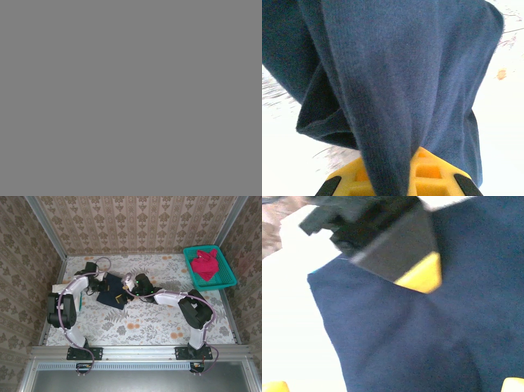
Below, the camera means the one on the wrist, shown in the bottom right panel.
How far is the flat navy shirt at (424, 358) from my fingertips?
roughly 88 millimeters
